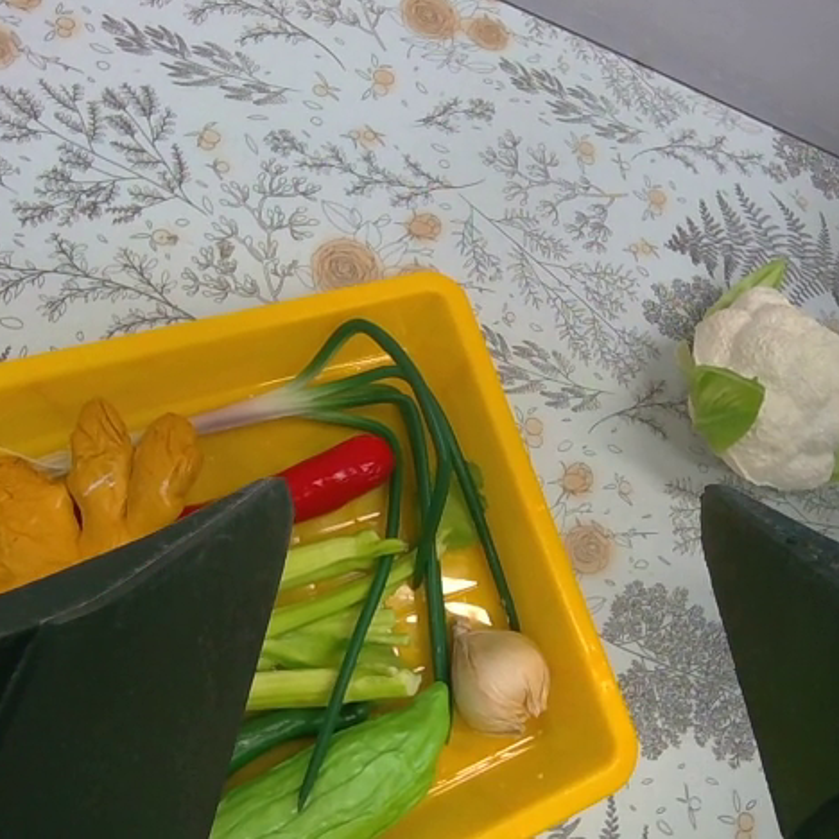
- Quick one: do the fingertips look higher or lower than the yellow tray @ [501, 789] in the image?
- higher
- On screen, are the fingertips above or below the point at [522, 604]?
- above
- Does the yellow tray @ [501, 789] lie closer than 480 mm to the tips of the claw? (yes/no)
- yes
